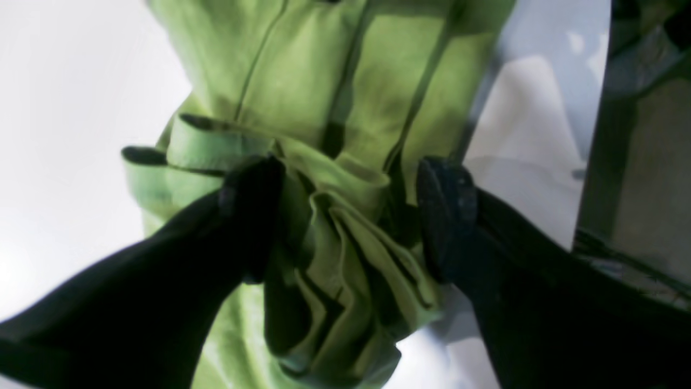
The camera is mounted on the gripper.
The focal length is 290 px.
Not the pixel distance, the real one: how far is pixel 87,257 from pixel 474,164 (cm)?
Roughly 24.1cm
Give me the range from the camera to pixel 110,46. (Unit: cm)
Roughly 18.0cm
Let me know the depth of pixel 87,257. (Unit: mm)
Roughly 185mm
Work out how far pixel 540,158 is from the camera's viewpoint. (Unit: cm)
Roughly 14.4cm
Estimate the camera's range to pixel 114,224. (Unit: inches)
Roughly 7.1in
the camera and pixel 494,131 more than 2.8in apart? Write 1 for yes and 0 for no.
1
